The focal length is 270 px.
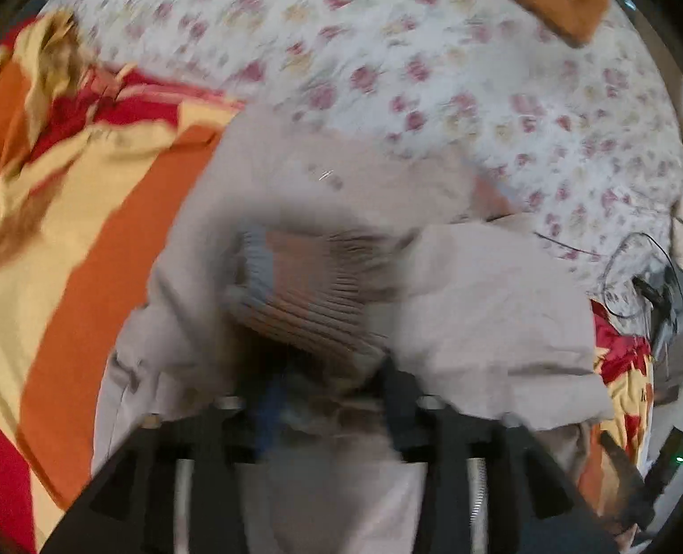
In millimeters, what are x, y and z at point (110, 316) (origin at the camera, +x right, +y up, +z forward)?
(-125, -21, 109)

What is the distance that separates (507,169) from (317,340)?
30.8 cm

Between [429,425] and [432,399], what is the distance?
1.0cm

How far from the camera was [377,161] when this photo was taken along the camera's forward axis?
9.40 inches

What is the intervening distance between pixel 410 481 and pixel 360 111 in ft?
1.012

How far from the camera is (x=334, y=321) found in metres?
0.103

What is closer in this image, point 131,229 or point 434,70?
point 131,229

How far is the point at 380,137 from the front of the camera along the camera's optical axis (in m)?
0.258

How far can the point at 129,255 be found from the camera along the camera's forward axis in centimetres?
12.7

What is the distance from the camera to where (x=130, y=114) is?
17.5 centimetres

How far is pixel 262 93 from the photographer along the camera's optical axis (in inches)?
8.97

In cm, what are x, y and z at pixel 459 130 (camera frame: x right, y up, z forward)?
(12.9, 15.9, 24.7)

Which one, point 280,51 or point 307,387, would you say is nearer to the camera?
point 307,387

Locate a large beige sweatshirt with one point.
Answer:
(477,310)

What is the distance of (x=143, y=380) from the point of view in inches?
3.59

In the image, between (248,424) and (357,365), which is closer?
(248,424)

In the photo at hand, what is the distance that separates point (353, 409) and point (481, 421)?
66 mm

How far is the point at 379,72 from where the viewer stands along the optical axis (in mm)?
217
